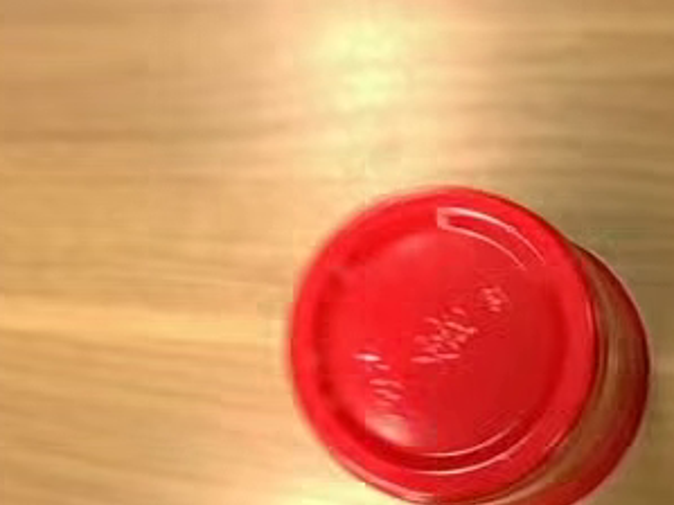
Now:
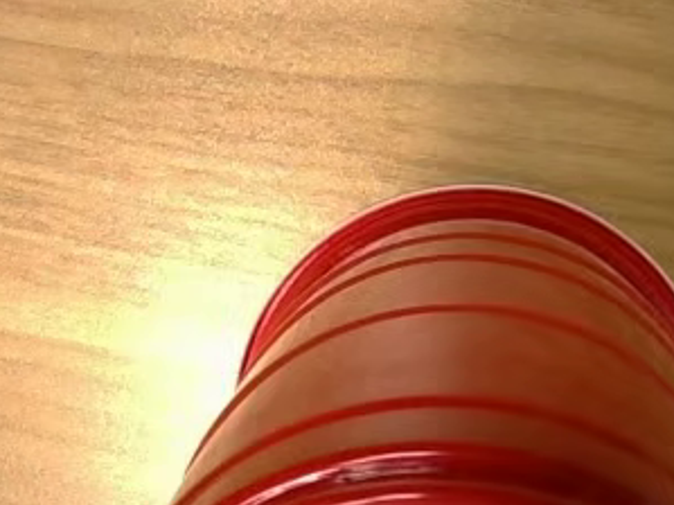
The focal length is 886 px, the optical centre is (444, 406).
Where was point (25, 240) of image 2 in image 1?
[229, 289]
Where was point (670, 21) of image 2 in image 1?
[575, 121]
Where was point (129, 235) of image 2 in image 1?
[286, 278]
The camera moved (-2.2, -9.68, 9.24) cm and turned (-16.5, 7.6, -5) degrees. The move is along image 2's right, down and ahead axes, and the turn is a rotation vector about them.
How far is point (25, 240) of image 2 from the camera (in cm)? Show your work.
Same point in image 1: (229, 289)
Lens distortion: small
With the camera's turn undone = (229, 289) rotated by (16.5, -7.6, 5) degrees = (98, -28)
Shift in y = -28 - 240 = -268 px
Pixels from centre = -28 - 406 = -434 px
Depth = (focal length * move down - pixels from centre * move ahead) / shift = (886 * (-9.68) - (-434) * 9.24) / (-268) = (-8576.48 - (-4010.16)) / (-268) = -4566.32 / (-268) = 17.0 cm
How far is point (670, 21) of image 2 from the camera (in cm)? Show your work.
Same point in image 1: (575, 121)
Lens distortion: small
With the camera's turn undone = (575, 121) rotated by (16.5, -7.6, 5) degrees = (506, -182)
Shift in y = -182 - 21 = -203 px
Pixels from centre = -182 - 406 = -588 px
Depth = (focal length * move down - pixels from centre * move ahead) / shift = (886 * (-9.68) - (-588) * 9.24) / (-203) = (-8576.48 - (-5433.12)) / (-203) = -3143.36 / (-203) = 15.5 cm
